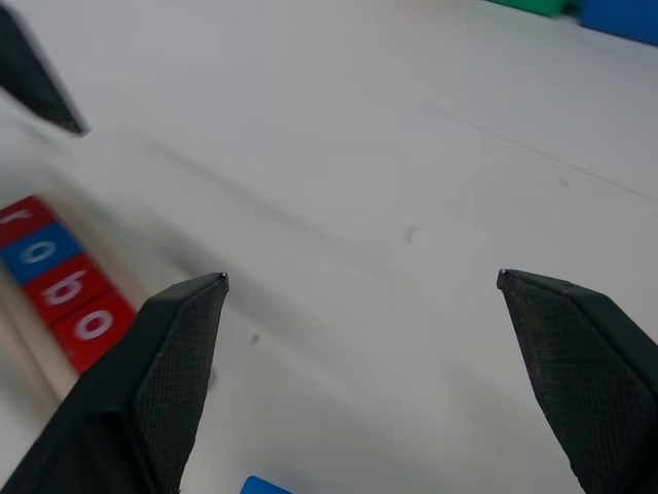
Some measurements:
the surface at (553, 327) z-depth	8.0 centimetres
more remote of the surface at (23, 338) and the surface at (605, 201)	the surface at (605, 201)
the surface at (203, 350) camera distance	8.4 centimetres
the surface at (75, 340) depth value	17.1 centimetres
estimated depth of the surface at (534, 155)	28.3 centimetres
distance camera to the surface at (217, 169)	27.6 centimetres
